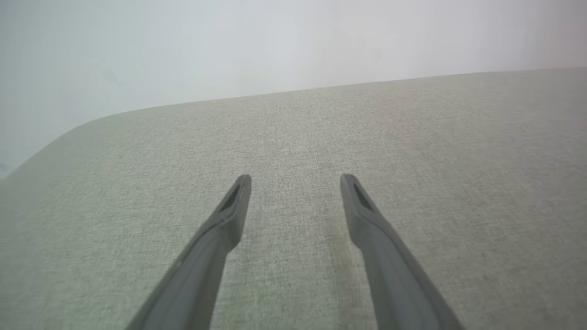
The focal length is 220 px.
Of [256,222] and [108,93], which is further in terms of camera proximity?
[108,93]

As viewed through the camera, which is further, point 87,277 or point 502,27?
point 502,27

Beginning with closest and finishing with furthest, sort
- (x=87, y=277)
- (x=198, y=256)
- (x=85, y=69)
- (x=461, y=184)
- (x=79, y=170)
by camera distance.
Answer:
1. (x=198, y=256)
2. (x=87, y=277)
3. (x=461, y=184)
4. (x=79, y=170)
5. (x=85, y=69)

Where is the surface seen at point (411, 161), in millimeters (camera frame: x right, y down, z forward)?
(97, -11, 182)

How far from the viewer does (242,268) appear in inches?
5.09

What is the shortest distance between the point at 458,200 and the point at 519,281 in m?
0.055

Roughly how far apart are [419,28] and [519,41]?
0.850ft

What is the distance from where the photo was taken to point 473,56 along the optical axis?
0.502 meters

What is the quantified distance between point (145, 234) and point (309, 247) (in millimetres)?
115

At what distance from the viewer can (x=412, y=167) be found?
0.579 feet

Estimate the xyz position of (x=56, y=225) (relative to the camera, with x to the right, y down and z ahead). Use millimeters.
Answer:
(-192, 42, 166)

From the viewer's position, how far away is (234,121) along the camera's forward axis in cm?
26.5

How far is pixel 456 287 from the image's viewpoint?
11.3 cm

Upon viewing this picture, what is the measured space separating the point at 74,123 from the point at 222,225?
68.0 cm

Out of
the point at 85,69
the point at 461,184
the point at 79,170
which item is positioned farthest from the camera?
the point at 85,69

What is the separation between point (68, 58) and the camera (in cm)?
43.0

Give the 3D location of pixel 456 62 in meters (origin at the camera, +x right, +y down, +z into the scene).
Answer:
(0.382, -0.265, 0.509)

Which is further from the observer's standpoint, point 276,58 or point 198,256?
point 276,58

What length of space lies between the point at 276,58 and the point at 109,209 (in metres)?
0.432

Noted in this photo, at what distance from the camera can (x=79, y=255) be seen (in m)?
0.144

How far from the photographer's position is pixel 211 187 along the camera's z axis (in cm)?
17.9

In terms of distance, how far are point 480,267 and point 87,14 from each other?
2.217 feet

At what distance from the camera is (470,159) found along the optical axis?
0.581 feet
